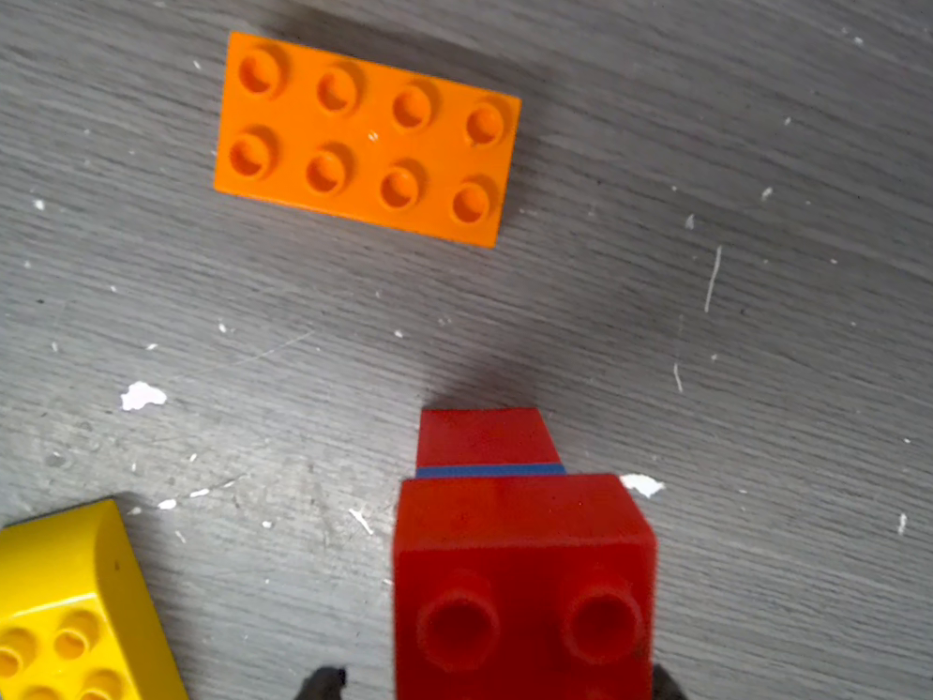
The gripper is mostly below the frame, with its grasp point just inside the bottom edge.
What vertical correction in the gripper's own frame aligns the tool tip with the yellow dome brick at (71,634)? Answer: 3.9 cm down.
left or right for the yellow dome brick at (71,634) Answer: Left.
